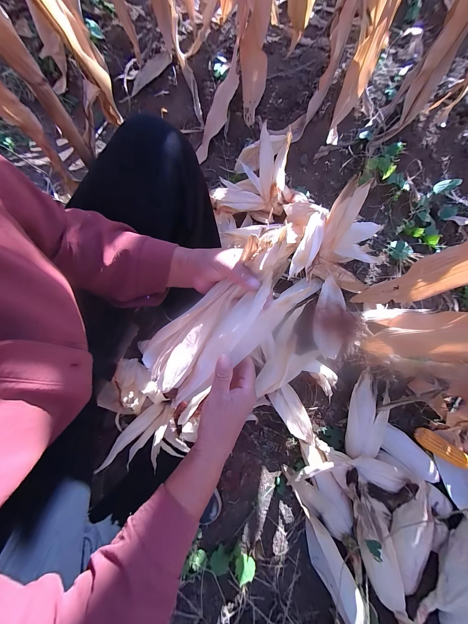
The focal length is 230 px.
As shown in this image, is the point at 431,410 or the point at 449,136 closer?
the point at 431,410

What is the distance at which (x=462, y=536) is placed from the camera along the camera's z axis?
1.684ft

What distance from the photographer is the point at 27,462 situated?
0.205 metres

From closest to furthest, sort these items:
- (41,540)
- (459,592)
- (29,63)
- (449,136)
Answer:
1. (29,63)
2. (41,540)
3. (459,592)
4. (449,136)

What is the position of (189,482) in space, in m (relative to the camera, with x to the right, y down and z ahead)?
(-0.048, 0.186, 0.246)

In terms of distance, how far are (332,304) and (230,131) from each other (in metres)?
0.743

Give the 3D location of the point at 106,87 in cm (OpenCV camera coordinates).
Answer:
(-17.1, -30.3, 30.9)

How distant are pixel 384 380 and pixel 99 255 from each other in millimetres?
701

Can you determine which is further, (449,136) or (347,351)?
(449,136)

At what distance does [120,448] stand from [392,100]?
4.109ft

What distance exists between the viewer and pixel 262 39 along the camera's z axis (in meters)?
0.740

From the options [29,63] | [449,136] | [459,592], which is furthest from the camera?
[449,136]

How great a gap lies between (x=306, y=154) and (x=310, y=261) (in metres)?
0.554

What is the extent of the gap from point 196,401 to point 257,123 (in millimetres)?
933

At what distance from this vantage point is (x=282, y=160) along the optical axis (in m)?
0.654

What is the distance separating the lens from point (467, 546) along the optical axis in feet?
1.633

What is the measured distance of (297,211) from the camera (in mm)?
631

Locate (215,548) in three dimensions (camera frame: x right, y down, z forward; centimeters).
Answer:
(-4.1, 54.6, 51.9)

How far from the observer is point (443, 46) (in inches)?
24.39

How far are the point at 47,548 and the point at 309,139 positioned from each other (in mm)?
1160

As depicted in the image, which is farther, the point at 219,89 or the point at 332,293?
the point at 219,89

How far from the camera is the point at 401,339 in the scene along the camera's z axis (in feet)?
1.514

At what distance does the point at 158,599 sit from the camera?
0.645ft
